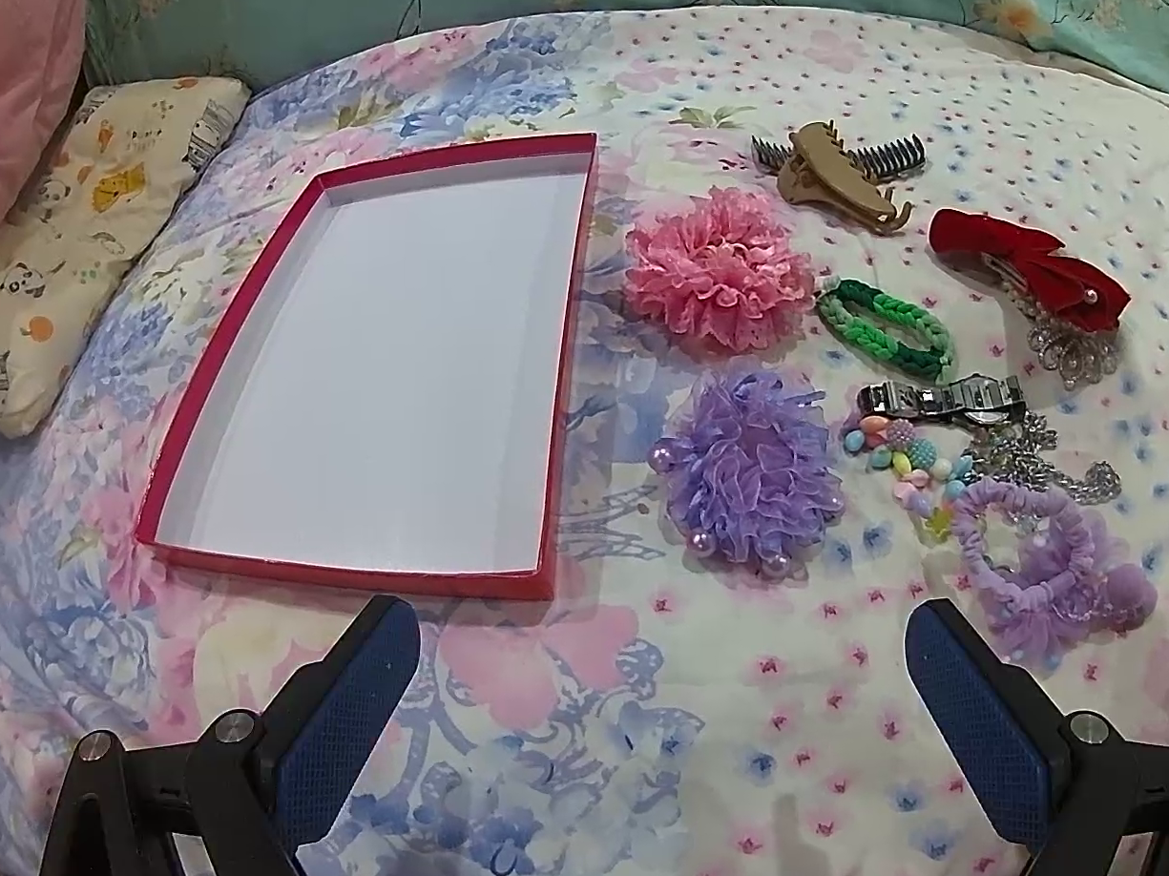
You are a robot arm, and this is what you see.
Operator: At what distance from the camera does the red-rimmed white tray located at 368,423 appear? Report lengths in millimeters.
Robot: Around 258 millimeters.
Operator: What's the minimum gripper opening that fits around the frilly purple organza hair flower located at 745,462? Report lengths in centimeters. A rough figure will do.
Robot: Around 7 centimeters.
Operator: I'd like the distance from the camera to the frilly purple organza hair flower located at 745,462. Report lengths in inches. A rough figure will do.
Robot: Around 9 inches.
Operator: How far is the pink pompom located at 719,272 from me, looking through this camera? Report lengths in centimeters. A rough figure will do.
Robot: Around 26 centimeters.
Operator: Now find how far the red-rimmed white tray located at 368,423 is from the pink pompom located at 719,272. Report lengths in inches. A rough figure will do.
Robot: Around 7 inches.
